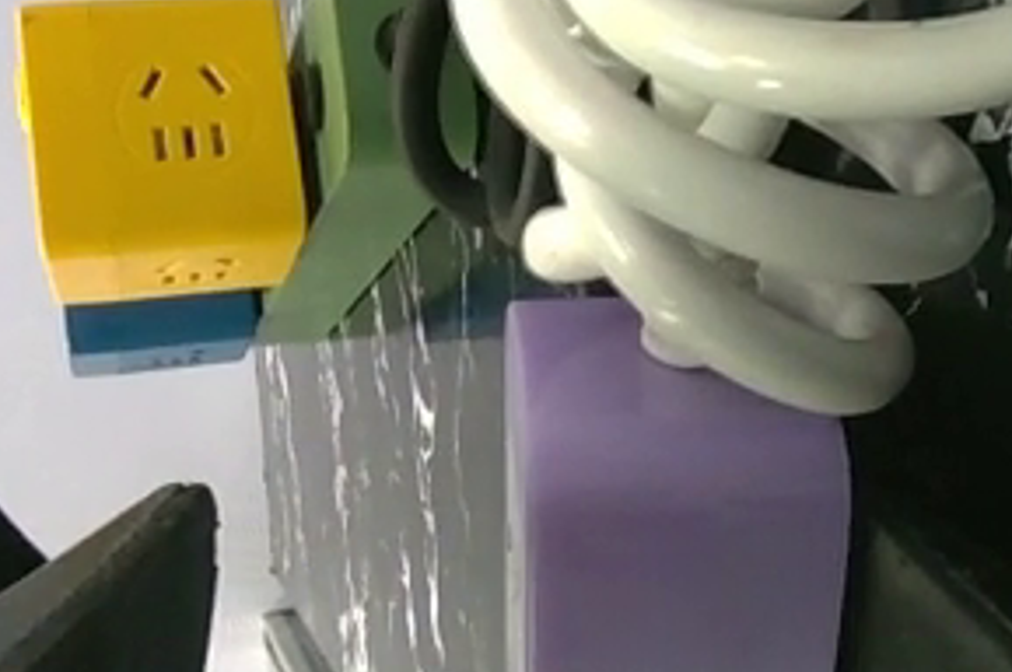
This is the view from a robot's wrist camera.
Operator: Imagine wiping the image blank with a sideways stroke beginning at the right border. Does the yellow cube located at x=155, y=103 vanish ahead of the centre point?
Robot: no
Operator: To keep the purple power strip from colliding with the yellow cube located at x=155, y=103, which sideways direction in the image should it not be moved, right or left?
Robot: left
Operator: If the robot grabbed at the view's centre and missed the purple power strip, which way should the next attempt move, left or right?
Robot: right
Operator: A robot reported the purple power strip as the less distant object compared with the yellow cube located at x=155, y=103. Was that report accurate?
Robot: yes
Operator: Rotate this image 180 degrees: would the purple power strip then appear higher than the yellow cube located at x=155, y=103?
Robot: yes
